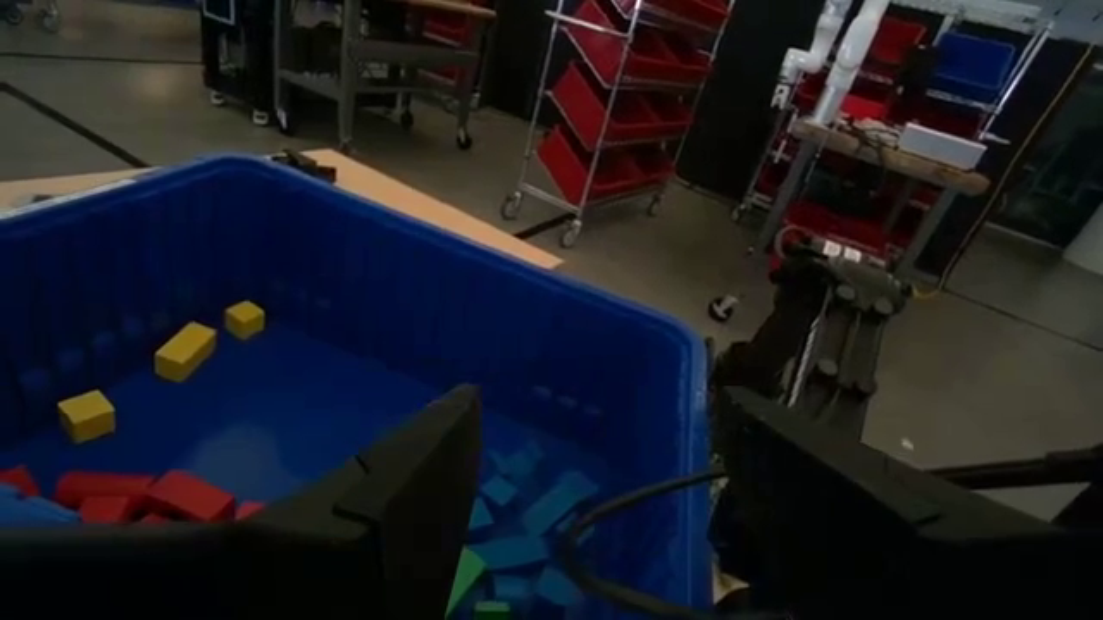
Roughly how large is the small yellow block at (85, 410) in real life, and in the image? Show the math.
Physical span ≈ 4.2 cm
Opposite edges: (80, 394), (95, 439)
Span in pixels = √((95 − 80)² + (439 − 394)²) = 47 px
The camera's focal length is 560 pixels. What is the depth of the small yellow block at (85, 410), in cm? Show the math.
Distance = focal length × physical span / span in pixels = 560 × 4.2 / 47 = 50.0 cm
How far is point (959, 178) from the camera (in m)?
2.085
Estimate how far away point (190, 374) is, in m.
0.595
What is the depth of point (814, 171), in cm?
269.9
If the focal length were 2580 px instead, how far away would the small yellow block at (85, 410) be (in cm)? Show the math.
Distance = focal length × physical span / span in pixels = 2580 × 4.2 / 47 = 230.6 cm
